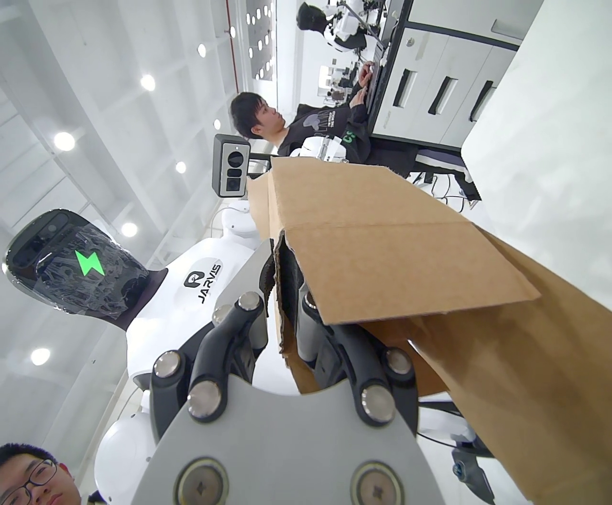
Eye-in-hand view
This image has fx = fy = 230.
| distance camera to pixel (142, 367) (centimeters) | 35.4 |
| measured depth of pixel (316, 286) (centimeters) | 8.2 |
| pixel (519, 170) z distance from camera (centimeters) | 39.0 |
